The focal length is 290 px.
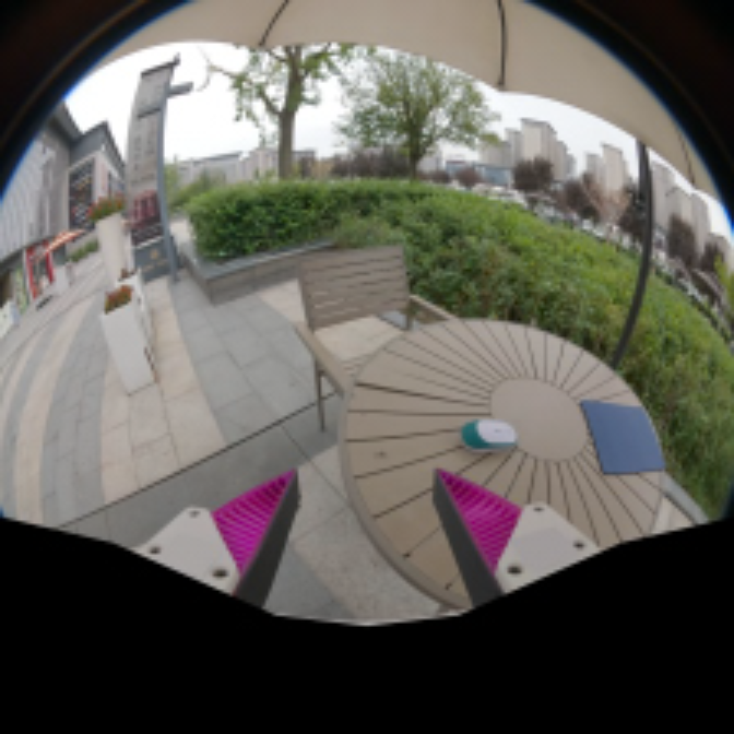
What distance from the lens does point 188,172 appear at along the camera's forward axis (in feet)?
10.54

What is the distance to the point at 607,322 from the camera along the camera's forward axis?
1.26m

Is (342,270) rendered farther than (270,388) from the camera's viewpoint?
No

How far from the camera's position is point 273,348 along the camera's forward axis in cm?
201.8

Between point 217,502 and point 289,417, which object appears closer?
point 217,502

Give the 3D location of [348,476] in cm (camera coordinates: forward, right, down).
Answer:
(40.4, -2.7, 16.5)

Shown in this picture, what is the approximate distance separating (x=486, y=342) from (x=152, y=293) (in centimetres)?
430.9

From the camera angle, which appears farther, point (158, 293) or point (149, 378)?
point (158, 293)

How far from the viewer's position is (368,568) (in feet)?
2.95

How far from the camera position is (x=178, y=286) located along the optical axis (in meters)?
3.22

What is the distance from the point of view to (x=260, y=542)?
0.08 meters

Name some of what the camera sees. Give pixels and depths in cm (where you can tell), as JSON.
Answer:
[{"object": "round slatted wooden table", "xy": [444, 394], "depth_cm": 54.8}, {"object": "white planter", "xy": [126, 329], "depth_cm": 134.9}, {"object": "green hedge", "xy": [362, 214]}, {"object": "wooden chair", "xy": [355, 296], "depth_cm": 112.4}]

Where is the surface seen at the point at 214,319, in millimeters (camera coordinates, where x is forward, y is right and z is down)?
(2401, -1436, -436)

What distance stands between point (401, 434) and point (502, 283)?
5.980ft

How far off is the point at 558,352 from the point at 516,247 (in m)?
1.77

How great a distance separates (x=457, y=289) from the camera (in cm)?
218.9

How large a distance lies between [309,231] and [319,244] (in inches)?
8.55

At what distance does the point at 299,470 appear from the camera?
4.108 ft
